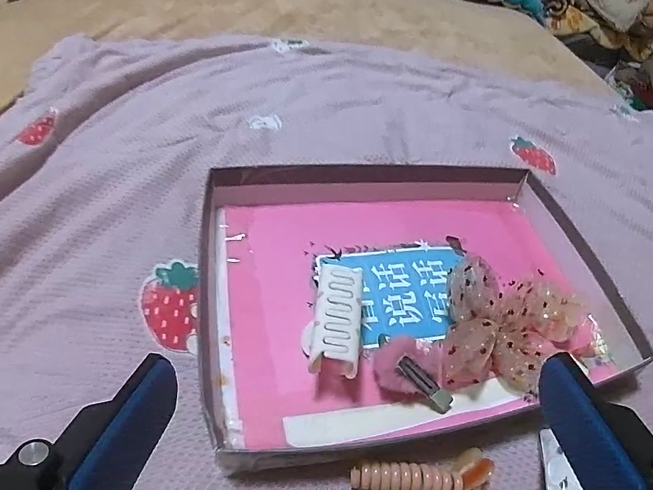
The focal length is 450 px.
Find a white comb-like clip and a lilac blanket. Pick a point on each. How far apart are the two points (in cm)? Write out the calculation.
White comb-like clip: pixel (333, 333), depth ~ 25.4 cm
Lilac blanket: pixel (6, 320), depth ~ 24.9 cm
Offset in the image plane ~ 23.6 cm
Depth offset = 25.4 - 24.9 = 0.5 cm
Straight-line distance = sqrt(offset in the image plane**2 + depth offset**2) = sqrt(23.6**2 + 0.5**2) = 23.6 cm
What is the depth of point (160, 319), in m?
0.278
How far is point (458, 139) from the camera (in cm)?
50.3
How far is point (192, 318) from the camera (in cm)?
28.7
